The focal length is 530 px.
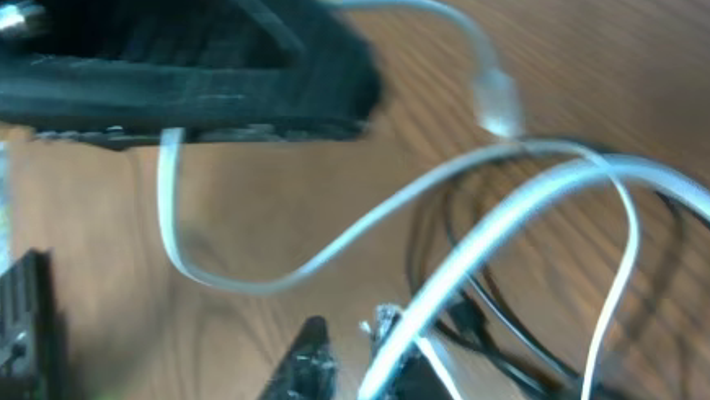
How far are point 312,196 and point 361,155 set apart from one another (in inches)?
2.18

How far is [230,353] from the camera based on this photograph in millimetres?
427

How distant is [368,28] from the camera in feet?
1.747

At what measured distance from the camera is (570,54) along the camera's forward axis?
1.311 ft

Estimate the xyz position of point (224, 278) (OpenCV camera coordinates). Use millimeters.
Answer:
(-115, 69, 468)

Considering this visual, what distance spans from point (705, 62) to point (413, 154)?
207mm

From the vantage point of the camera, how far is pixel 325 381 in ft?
0.236

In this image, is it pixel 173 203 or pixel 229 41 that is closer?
pixel 229 41

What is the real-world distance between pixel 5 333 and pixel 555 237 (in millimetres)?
547

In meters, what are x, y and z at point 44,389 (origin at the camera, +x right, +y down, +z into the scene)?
(-0.286, 0.175, 0.485)

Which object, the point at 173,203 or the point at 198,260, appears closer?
the point at 198,260

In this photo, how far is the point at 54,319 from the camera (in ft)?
1.842

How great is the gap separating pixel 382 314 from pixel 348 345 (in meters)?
0.033

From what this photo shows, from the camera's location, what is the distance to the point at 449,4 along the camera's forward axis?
49.0 cm

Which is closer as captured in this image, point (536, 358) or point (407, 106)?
point (536, 358)

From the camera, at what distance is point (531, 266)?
0.342 m

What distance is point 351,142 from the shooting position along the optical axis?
46.8 centimetres

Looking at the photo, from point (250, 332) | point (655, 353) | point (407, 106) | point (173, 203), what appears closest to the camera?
point (655, 353)

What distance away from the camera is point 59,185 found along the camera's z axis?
2.294 ft

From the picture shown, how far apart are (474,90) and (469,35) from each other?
0.063 m

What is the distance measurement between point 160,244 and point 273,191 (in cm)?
14.1

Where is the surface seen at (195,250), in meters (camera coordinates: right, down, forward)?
(-0.153, 0.048, 0.504)

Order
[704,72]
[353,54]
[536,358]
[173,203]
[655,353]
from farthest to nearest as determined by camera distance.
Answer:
[173,203]
[704,72]
[536,358]
[655,353]
[353,54]
